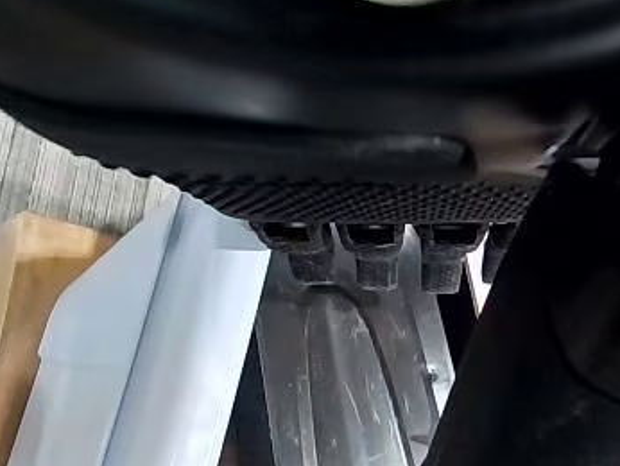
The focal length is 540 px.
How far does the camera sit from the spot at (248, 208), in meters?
approximately 0.098 m

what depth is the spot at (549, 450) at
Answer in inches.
approximately 2.5 in

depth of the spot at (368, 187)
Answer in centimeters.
approximately 8.1 cm

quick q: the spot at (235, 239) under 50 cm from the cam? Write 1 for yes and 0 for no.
1

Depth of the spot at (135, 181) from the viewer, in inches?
approximately 26.3 in

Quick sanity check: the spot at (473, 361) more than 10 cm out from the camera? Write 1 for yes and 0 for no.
0

